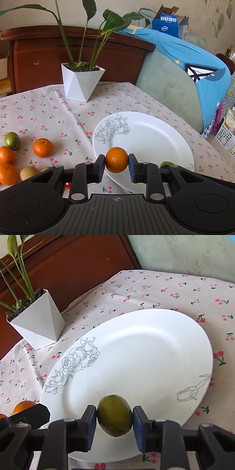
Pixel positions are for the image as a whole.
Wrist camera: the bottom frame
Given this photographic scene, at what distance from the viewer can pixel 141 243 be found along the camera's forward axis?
0.445 m

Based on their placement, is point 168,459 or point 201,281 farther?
point 201,281

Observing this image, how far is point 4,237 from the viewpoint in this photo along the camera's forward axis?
63.4 cm

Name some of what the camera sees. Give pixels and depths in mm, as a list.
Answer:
- green fruit [115, 419]: 133 mm

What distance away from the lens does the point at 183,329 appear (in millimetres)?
231

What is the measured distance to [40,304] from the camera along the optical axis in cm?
34.4

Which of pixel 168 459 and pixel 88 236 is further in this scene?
pixel 88 236

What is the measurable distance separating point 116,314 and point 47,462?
0.308 m

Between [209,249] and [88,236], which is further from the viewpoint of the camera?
[88,236]

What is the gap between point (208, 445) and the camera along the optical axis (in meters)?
0.070

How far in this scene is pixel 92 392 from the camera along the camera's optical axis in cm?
23.9

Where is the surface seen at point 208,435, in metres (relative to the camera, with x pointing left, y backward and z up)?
(-0.037, -0.077, -0.033)

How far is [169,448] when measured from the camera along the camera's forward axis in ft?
0.234

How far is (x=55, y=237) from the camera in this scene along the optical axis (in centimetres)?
37.0

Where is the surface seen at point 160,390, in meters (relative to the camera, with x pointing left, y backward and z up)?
(-0.040, -0.198, -0.036)

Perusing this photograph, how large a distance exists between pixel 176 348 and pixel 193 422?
3.40 inches

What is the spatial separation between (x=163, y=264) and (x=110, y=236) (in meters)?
0.137

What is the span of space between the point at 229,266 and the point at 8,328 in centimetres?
43.7
